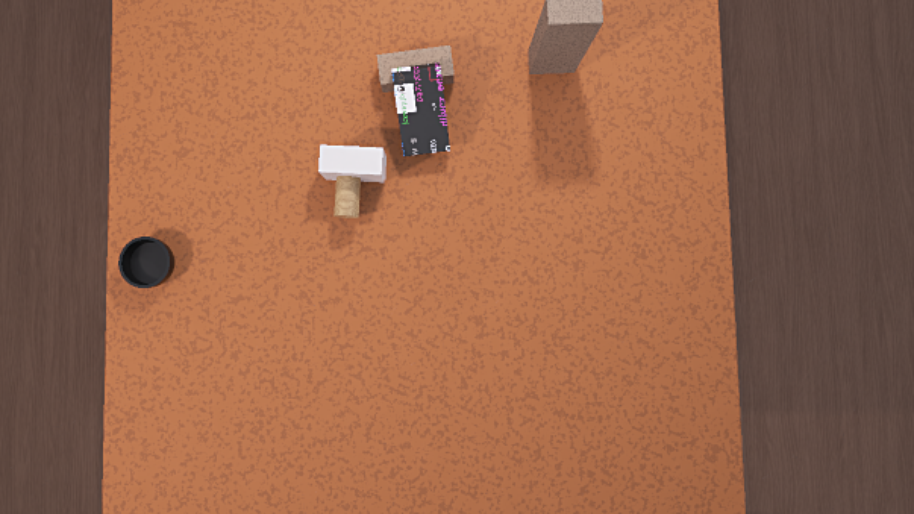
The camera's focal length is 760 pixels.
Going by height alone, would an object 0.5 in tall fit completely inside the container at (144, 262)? yep
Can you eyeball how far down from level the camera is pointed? 87 deg
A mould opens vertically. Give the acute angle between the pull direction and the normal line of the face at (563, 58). 90 deg
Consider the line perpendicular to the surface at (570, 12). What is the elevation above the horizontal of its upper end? 90 deg
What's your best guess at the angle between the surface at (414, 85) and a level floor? 26 deg
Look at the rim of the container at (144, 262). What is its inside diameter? 1.9 in
